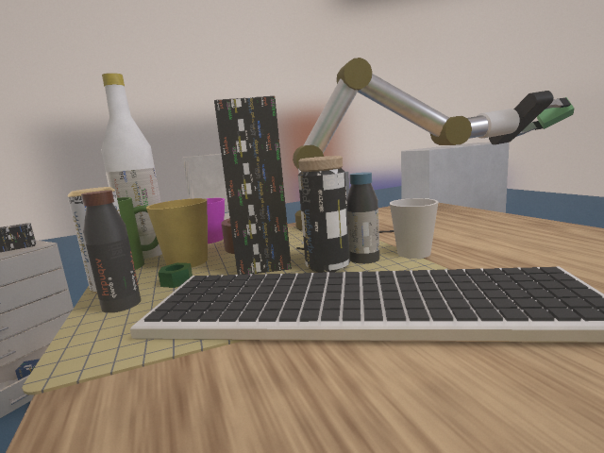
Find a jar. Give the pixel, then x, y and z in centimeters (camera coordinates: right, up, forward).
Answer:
(324, 213), at (2.8, 1.6, 43.2)

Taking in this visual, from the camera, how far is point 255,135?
436 millimetres

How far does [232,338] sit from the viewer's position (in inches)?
12.31

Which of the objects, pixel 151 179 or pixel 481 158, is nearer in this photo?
pixel 151 179

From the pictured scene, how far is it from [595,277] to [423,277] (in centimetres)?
19.4

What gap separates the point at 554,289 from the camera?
0.32m

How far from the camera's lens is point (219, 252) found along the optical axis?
0.59 meters

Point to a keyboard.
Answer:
(382,307)

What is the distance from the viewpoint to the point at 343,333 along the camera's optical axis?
0.29 m

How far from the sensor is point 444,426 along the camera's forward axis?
20.6 centimetres

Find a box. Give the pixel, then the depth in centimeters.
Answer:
(254, 183), 44.9 centimeters

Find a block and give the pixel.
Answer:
(554,115)

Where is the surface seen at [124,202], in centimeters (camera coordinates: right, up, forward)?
(-26.5, 3.6, 51.7)

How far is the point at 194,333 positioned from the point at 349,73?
521 mm

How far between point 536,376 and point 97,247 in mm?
415

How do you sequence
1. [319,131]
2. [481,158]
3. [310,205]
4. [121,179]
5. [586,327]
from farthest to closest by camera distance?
1. [481,158]
2. [319,131]
3. [121,179]
4. [310,205]
5. [586,327]

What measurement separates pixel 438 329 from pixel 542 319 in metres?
0.08

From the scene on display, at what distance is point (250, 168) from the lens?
0.44 meters

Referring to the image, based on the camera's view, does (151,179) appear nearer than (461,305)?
No

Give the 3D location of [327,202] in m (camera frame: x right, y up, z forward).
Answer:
(0.032, 0.030, 0.429)

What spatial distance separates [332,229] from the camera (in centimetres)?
43.8
